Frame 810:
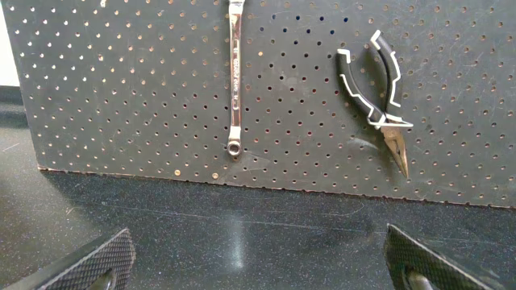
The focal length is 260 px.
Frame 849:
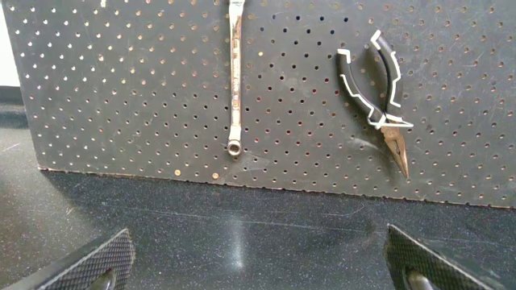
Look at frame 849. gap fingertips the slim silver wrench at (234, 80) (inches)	9
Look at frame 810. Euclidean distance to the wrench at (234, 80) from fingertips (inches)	9
